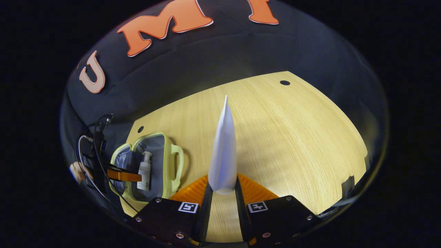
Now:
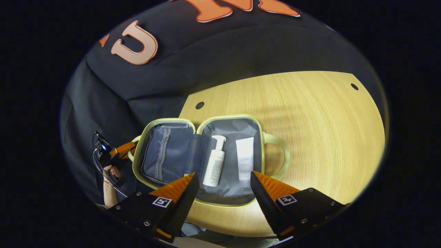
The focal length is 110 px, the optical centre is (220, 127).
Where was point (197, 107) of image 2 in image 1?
[138, 131]
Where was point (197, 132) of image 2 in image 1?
[132, 149]
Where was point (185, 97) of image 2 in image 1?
[132, 123]
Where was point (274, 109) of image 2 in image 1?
[191, 124]
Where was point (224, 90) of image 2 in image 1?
[158, 113]
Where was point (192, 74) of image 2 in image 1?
[131, 102]
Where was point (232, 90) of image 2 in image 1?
[163, 112]
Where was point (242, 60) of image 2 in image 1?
[165, 85]
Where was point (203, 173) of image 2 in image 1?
[138, 181]
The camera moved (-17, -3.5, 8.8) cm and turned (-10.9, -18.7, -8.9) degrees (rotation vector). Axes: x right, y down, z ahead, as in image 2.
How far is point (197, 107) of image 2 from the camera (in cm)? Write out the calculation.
Same point in image 1: (138, 131)
Lens distortion: too large to triangulate
Estimated depth ≈ 56.3 cm
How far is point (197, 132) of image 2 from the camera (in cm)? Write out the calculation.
Same point in image 1: (132, 149)
Lens distortion: too large to triangulate
Estimated depth ≈ 36.5 cm
